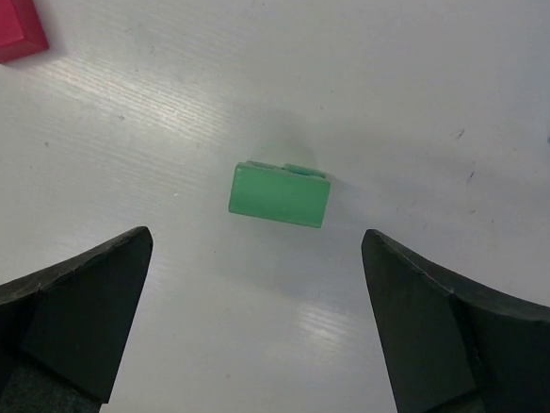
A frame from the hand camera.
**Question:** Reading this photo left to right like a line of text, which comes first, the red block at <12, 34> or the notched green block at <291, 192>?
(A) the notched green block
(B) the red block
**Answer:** (B)

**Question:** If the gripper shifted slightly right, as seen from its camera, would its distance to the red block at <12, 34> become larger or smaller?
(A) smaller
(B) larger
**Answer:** (B)

